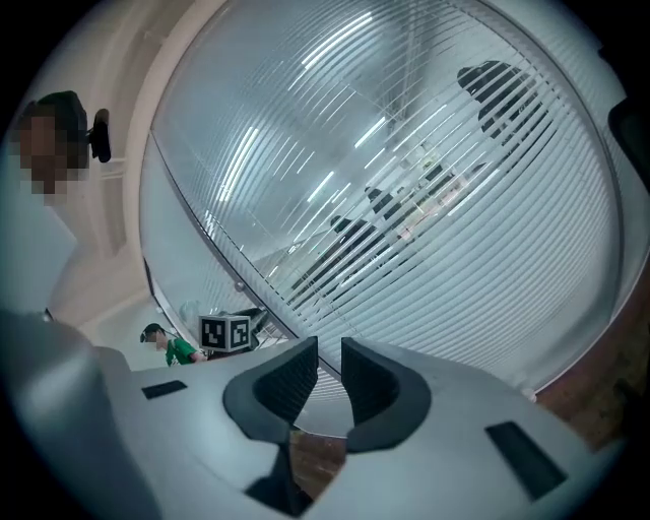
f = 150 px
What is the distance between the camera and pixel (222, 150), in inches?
Maybe 12.2 in.
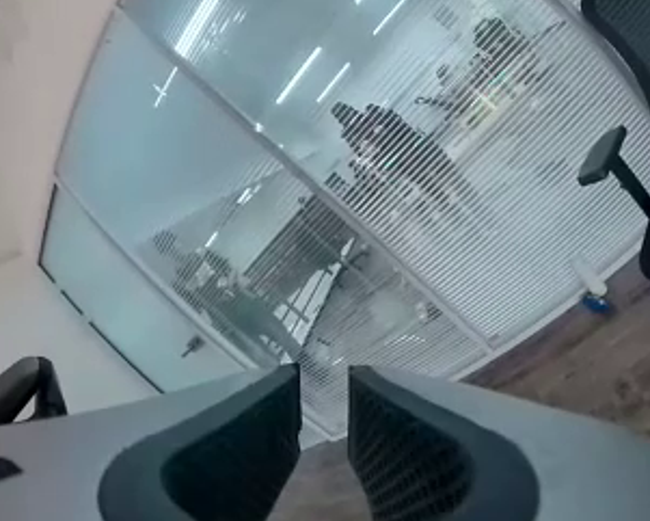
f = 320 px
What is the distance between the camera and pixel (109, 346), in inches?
Maybe 77.1 in.
